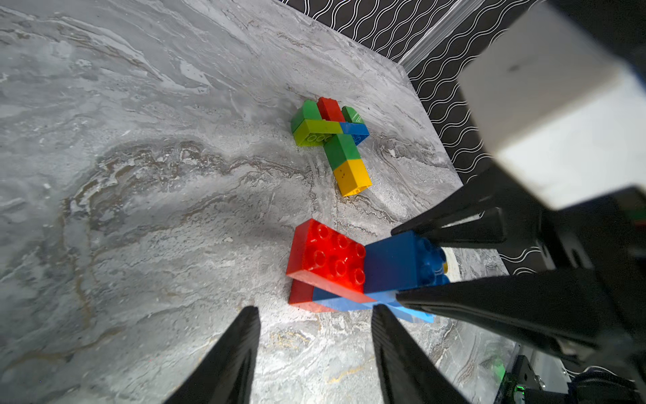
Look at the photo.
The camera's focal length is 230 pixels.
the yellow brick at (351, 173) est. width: 4.3 cm
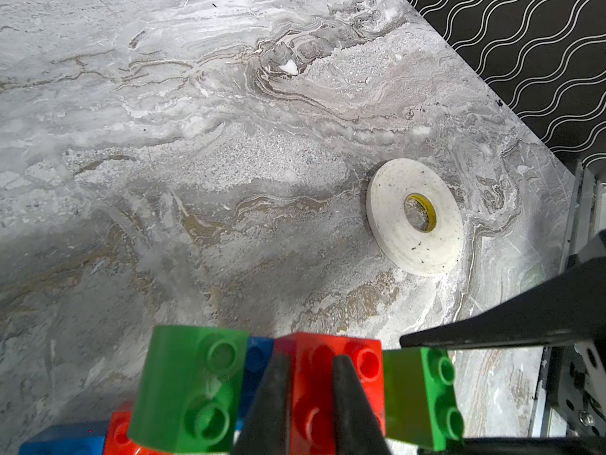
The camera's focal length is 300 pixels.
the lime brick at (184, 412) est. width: 3.2 cm
